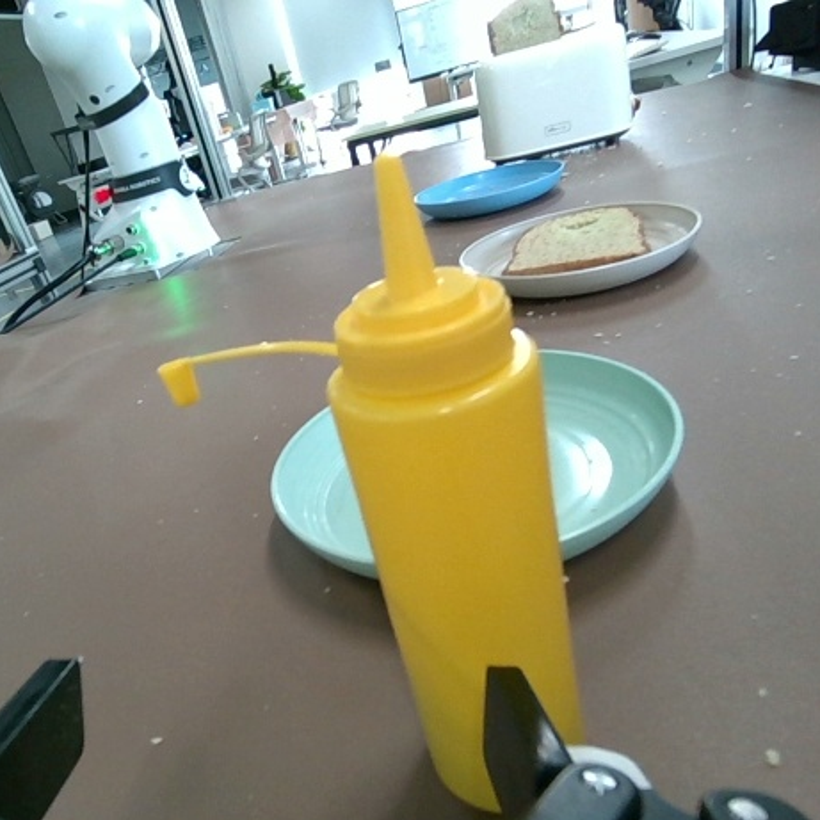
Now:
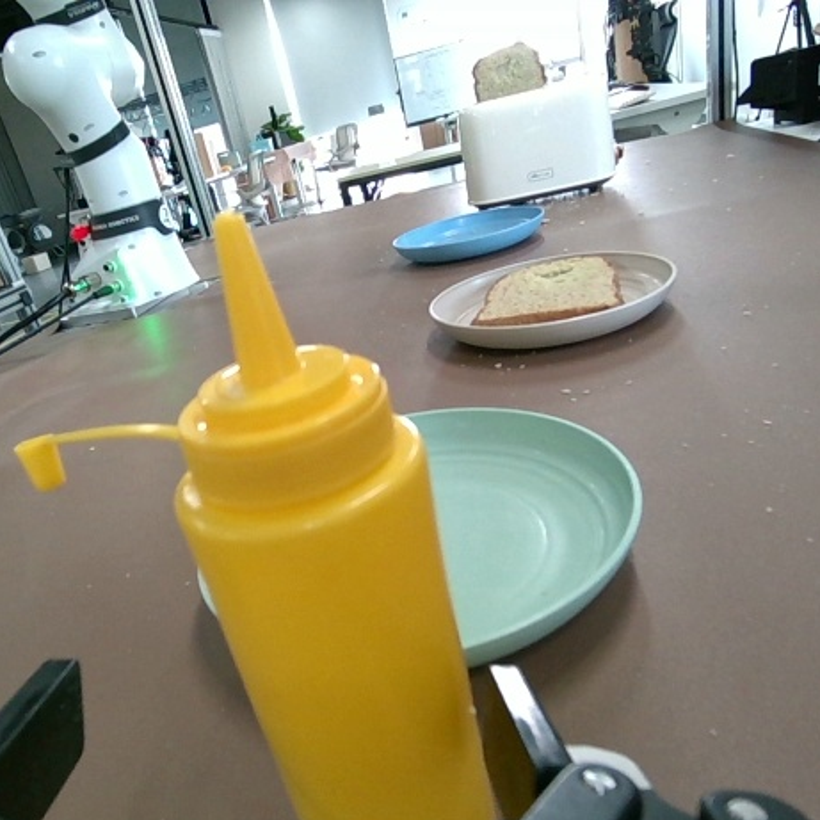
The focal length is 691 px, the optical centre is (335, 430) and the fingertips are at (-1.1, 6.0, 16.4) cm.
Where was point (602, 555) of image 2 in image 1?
[646, 475]
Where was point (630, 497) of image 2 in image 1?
[671, 424]
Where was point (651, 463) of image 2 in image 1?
[684, 396]
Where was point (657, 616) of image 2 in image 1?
[697, 525]
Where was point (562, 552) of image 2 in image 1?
[607, 474]
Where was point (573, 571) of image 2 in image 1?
[619, 489]
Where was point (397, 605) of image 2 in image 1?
[514, 484]
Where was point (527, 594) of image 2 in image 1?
[576, 511]
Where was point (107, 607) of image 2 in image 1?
[180, 539]
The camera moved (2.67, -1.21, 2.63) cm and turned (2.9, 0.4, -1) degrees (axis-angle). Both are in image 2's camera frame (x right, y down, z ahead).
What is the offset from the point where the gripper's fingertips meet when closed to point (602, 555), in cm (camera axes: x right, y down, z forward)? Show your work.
In image 1: (646, 475)
Lens distortion: small
Corrected for the turn = (646, 475) rotated by (-2.9, -0.4, 1) degrees = (641, 515)
Shift in y = 515 − 555 = -40 px
Pixels from centre = 515 − 430 = 85 px
Depth = (focal length × move down − pixels from centre × move ahead) / shift = (691 × (-1.21) − 85 × 2.63) / (-40) = (-836.11 − 223.55) / (-40) = -1059.66 / (-40) = 26.5 cm
Right of the camera = (x − centre x) × depth / focal length = (602 − 335) × 26.5 / 691 = 10.2 cm
Down from the camera = (y − centre y) × depth / focal length = (555 − 430) × 26.5 / 691 = 4.8 cm
From the fingertips = (right, down, depth) − fingertips = (10.2, 4.8, 26.5) − (-1.1, 6.0, 16.4) = (11.3, -1.2, 10.1) cm
Between the fingers? no
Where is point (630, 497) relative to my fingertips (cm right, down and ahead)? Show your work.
In image 1: (671, 424)
Lens distortion: small
Corrected for the turn = (671, 424) rotated by (-2.9, -0.4, 1) degrees = (665, 465)
Shift in x = 665 − 630 = 35 px
Pixels from centre = 665 − 335 = 330 px
Depth = (focal length × move right − pixels from centre × move ahead) / shift = (691 × 2.67 − 330 × 2.63) / 35 = (1844.97 − 867.9) / 35 = 977.07 / 35 = 27.9 cm
Right of the camera = (x − centre x) × depth / focal length = (630 − 335) × 27.9 / 691 = 11.9 cm
Down from the camera = (y − centre y) × depth / focal length = (497 − 430) × 27.9 / 691 = 2.7 cm
From the fingertips = (right, down, depth) − fingertips = (11.9, 2.7, 27.9) − (-1.1, 6.0, 16.4) = (13.0, -3.3, 11.5) cm
Between the fingers? no
